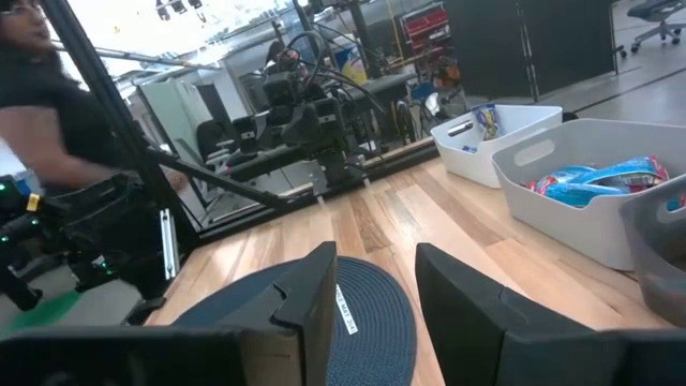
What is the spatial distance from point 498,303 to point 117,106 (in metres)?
0.77

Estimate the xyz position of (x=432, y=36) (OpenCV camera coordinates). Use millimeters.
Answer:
(1068, -1925, 4189)

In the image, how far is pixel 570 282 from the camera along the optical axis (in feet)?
1.03

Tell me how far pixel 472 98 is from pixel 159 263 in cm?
433.5

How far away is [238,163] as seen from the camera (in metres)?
1.21

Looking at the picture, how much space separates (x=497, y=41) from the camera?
390.9cm

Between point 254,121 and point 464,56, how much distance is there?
428.7 centimetres

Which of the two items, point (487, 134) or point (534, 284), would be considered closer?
point (534, 284)

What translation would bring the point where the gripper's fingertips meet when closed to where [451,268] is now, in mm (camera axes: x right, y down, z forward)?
(16, -1, -24)

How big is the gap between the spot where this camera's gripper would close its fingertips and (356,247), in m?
0.42

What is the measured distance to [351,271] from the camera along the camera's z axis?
1.503 ft

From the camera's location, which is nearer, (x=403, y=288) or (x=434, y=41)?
(x=403, y=288)

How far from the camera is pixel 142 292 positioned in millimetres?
673

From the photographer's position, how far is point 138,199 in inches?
29.90

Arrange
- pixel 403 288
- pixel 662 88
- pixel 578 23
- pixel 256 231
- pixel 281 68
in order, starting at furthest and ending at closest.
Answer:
pixel 578 23
pixel 662 88
pixel 256 231
pixel 281 68
pixel 403 288

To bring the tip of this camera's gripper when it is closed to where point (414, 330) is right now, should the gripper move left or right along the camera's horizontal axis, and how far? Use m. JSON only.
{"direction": "right", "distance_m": 0.056}

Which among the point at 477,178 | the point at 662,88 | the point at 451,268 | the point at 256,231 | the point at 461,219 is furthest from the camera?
the point at 662,88

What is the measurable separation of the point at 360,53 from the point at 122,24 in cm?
345.8

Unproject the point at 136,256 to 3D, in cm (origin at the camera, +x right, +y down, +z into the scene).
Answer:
(-48.8, 14.3, 81.2)

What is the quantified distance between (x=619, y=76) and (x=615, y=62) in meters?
0.16

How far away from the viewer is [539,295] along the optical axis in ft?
1.03

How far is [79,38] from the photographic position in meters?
0.60

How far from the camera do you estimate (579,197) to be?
0.36 metres

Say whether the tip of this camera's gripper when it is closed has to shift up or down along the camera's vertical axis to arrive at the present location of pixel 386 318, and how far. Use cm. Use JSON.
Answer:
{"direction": "down", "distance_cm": 10.7}

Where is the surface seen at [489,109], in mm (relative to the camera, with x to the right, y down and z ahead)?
(277, -164, 661)

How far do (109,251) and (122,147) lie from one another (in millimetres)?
280

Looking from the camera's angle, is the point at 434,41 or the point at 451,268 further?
the point at 434,41
